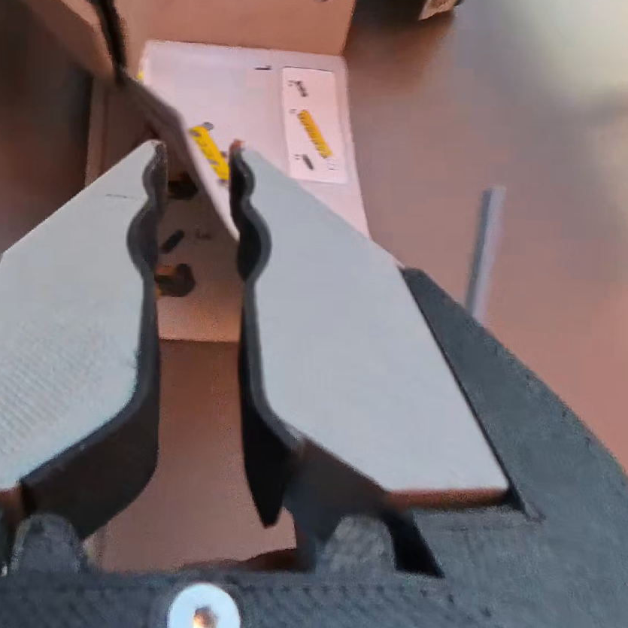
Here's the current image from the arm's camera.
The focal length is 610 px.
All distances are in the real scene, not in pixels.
<question>How far is point (562, 230) from point (435, 498)?</question>
<answer>approximately 20.1 centimeters</answer>
<question>Who's closer to the camera, point (98, 241) or point (347, 489)?</question>
<answer>point (347, 489)</answer>
<question>For point (543, 455) and point (455, 57), which is farther from the camera?</question>
<answer>point (455, 57)</answer>
<question>What is the distance between the camera and point (435, 498)?</question>
<answer>approximately 7.2 centimeters</answer>
<question>In terms of depth, which comes first from the camera: point (562, 230) or point (565, 520)?</question>
<answer>point (565, 520)</answer>
